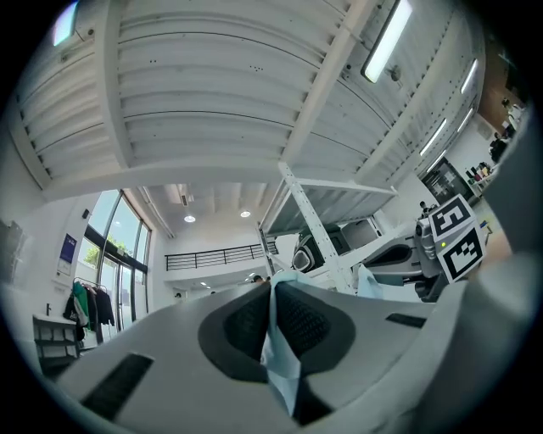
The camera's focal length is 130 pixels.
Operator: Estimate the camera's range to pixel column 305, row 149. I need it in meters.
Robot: Depth: 1.66 m.
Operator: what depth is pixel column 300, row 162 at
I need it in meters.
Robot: Pixel column 300, row 162 sits about 1.83 m away.
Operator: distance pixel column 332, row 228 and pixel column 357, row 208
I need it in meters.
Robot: 0.81 m or so.
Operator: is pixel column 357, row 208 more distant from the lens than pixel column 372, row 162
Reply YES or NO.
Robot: NO
